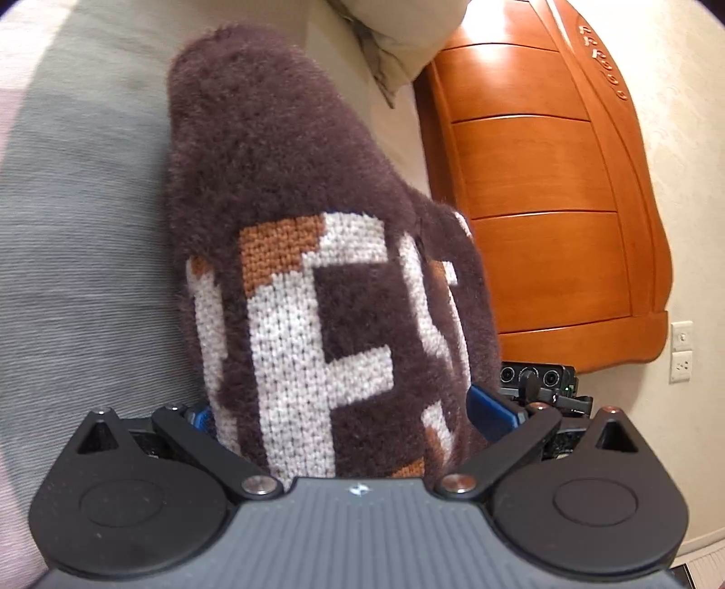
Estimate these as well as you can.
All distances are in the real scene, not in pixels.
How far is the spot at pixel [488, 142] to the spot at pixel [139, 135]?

About 0.710 m.

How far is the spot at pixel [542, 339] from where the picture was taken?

About 0.610 m.

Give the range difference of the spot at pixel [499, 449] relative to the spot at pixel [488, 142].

About -0.590 m.

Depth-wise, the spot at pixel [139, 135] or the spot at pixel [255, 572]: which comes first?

The spot at pixel [255, 572].

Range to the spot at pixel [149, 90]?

About 0.142 m.

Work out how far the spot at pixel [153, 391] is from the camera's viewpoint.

About 0.137 m.

